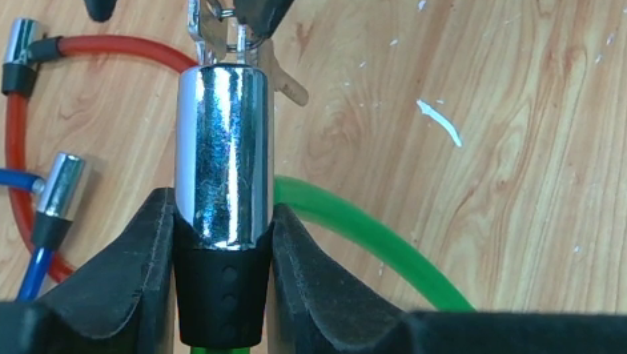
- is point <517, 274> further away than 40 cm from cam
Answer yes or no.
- No
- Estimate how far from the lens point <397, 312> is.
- Approximately 8.4 cm
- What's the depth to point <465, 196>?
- Approximately 29.2 cm
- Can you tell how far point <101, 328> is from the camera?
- Approximately 6.7 cm
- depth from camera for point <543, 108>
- Approximately 29.2 cm
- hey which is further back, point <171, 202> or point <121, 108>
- Point <121, 108>
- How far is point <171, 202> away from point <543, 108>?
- Approximately 21.7 cm
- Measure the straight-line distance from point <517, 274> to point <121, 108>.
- Approximately 26.3 cm
